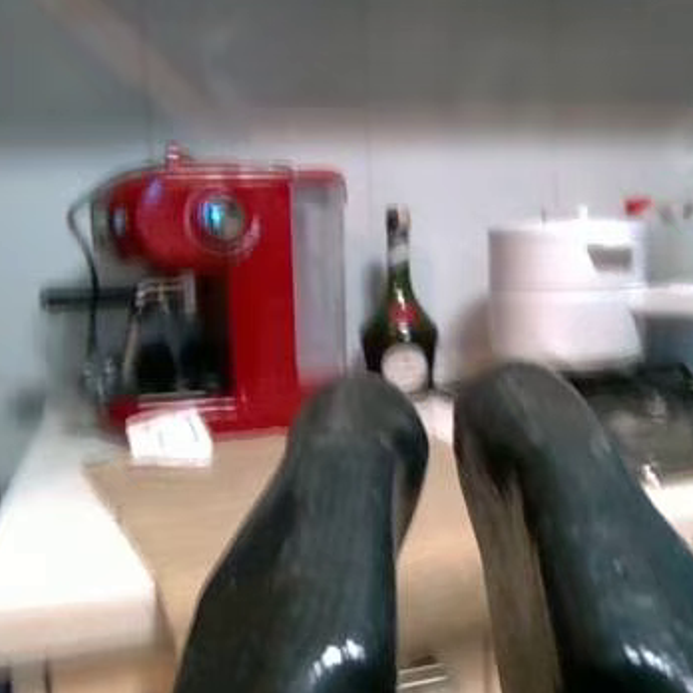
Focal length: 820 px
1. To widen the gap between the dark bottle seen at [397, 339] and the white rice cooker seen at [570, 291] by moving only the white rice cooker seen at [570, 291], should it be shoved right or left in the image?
Right.
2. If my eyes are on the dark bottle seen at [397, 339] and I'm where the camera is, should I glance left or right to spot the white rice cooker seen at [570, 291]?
Right.
